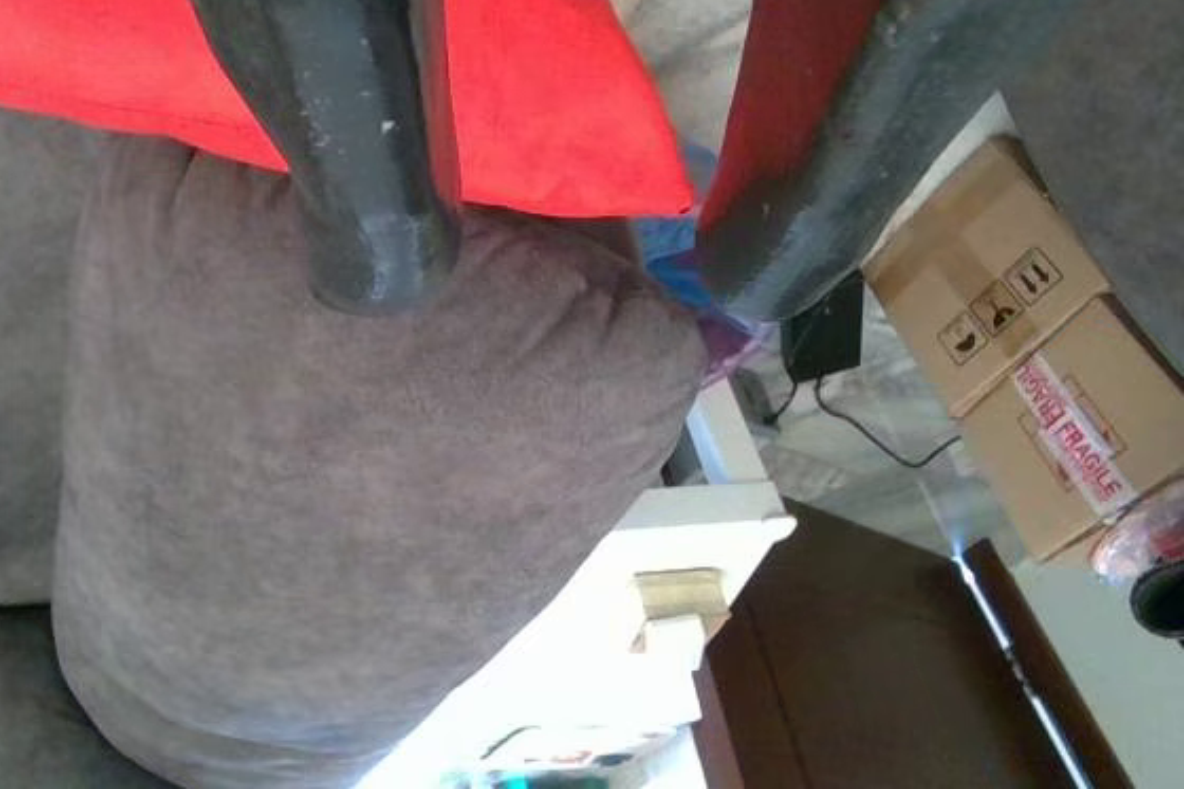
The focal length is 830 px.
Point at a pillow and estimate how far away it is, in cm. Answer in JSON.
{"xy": [322, 504], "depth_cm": 33.5}
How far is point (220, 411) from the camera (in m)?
0.319
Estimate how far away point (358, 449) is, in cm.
31.6
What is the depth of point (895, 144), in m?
0.064
